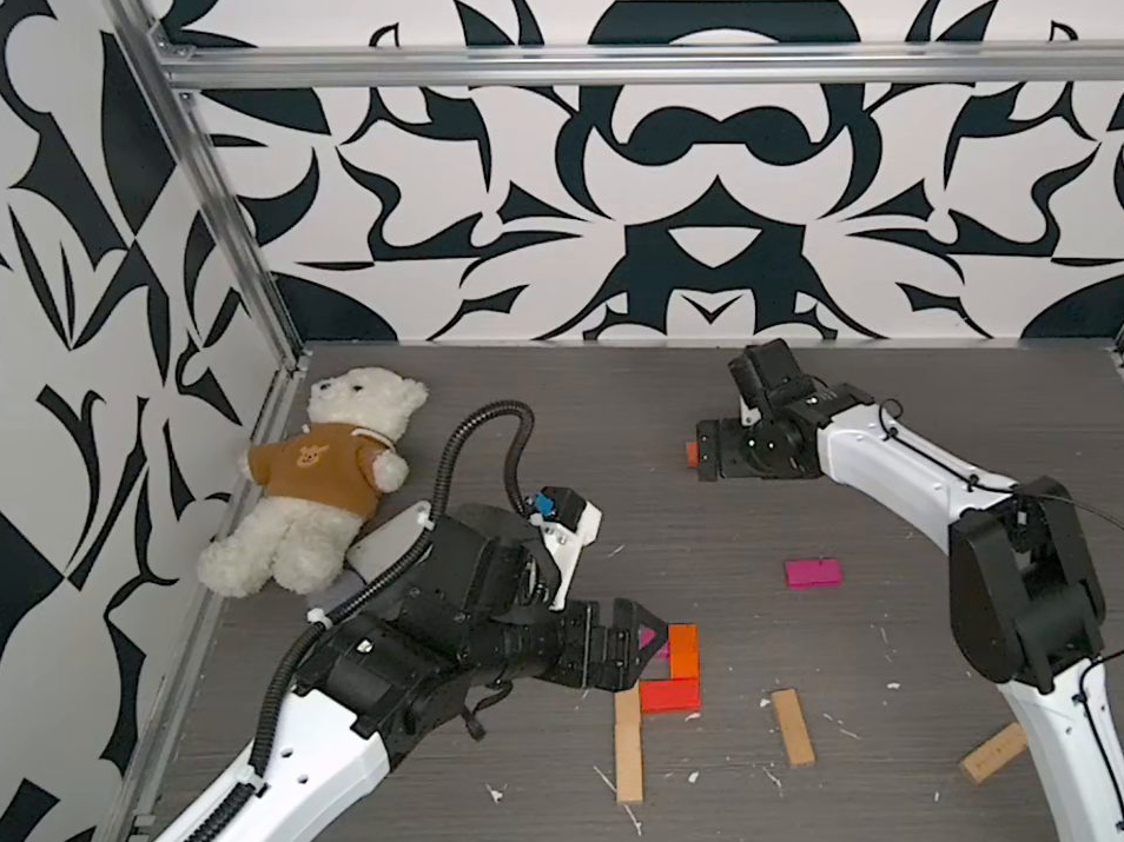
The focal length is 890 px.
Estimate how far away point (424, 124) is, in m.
1.01
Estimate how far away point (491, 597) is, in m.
0.59
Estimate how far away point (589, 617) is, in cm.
65.5
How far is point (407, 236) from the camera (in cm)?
113.6
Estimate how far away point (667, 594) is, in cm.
100.8
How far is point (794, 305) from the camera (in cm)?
123.7
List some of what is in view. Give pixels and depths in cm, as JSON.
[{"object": "red block", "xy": [678, 695], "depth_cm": 91.3}, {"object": "magenta block", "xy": [800, 572], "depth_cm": 100.0}, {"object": "white teddy bear brown shirt", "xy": [319, 483], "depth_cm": 99.6}]
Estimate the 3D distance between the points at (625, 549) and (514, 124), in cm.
50.3
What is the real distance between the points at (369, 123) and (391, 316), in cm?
29.4
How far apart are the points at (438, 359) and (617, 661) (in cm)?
71.6
